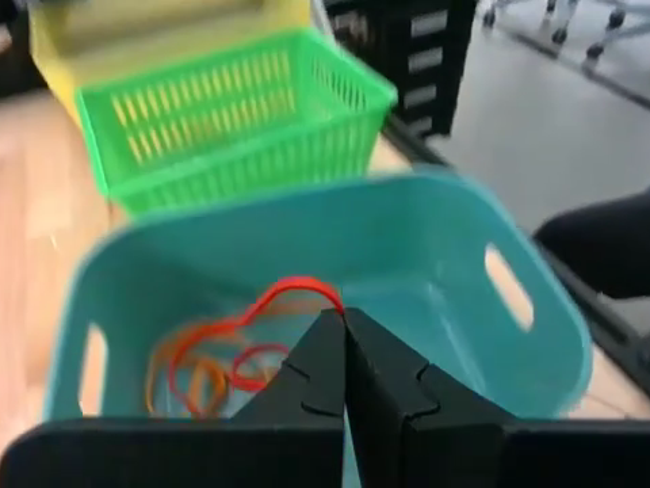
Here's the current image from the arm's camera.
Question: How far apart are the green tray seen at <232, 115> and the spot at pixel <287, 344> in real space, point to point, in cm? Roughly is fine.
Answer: About 18 cm

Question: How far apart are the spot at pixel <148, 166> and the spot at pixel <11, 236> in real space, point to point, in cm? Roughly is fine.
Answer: About 9 cm

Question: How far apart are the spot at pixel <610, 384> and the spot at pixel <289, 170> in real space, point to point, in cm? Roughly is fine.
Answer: About 17 cm

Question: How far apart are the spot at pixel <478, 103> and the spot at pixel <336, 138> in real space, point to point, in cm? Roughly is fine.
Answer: About 185 cm

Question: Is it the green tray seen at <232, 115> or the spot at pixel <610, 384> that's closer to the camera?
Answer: The spot at pixel <610, 384>

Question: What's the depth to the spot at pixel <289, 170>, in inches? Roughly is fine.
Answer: About 9 in

